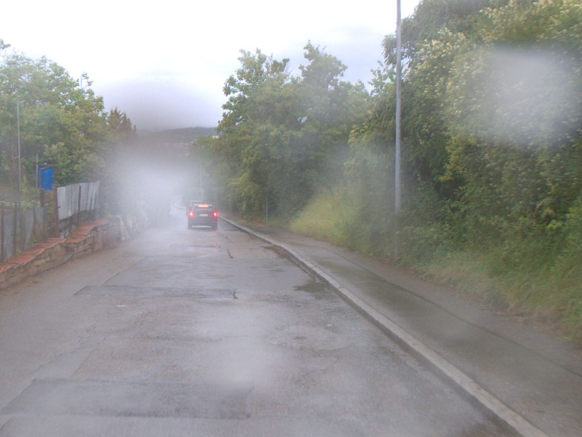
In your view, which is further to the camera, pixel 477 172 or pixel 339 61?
pixel 339 61

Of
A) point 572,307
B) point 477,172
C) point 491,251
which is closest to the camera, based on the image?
point 572,307

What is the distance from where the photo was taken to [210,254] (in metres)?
21.9

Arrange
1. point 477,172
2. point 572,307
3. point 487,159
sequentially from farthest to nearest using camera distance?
1. point 477,172
2. point 487,159
3. point 572,307

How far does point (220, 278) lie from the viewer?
593 inches

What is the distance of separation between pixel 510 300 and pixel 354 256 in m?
9.08

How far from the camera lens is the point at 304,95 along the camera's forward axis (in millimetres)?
33389

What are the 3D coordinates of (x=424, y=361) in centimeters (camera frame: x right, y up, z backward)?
(126, -129, -722)

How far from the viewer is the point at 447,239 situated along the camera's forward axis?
13065 mm

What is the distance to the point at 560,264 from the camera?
8761mm

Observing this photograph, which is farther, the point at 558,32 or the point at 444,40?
the point at 444,40

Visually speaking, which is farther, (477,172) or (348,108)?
(348,108)

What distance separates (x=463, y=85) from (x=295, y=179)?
77.7 feet

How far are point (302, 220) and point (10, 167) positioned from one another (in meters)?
12.2

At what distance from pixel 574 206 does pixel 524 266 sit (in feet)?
3.29

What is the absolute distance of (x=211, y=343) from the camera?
812 centimetres

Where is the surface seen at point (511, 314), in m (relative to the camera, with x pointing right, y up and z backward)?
(2.62, -1.09, -9.09)

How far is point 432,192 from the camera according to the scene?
15218mm

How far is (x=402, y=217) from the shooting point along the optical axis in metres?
15.4

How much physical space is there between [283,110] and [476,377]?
27.6 meters

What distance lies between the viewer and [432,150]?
15412 millimetres

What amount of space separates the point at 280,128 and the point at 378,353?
28000 mm

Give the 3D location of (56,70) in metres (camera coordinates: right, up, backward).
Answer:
(-12.01, 7.21, -37.42)
